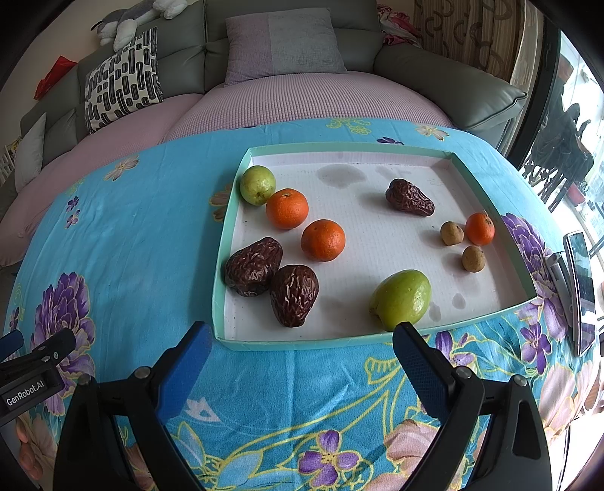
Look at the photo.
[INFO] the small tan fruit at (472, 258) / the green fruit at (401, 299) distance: 105 mm
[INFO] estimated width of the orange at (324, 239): 35 mm
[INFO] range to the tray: 261 mm
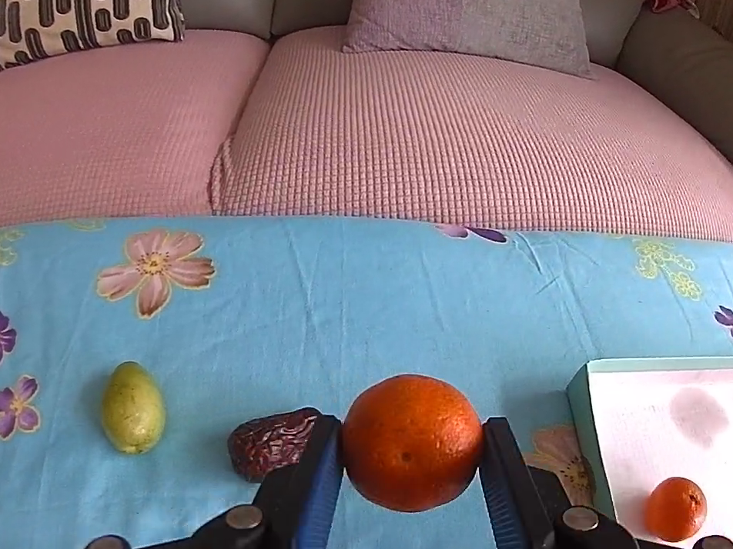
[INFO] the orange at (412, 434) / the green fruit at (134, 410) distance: 181 mm
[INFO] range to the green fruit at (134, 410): 215 mm
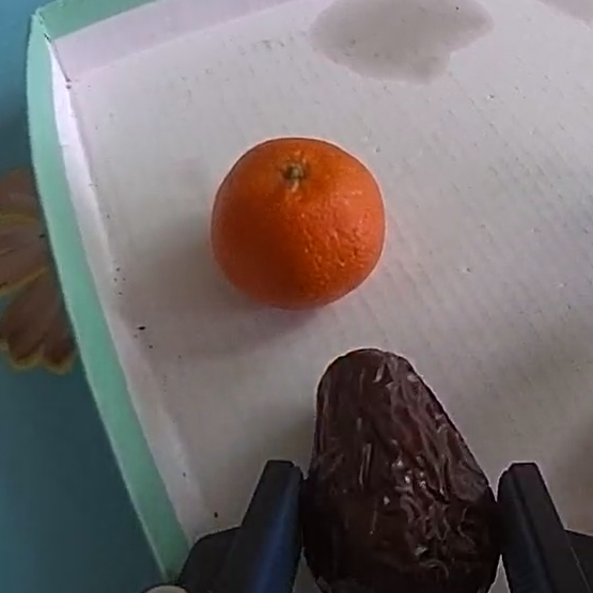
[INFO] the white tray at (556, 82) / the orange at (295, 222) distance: 113 mm
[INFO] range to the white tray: 199 mm
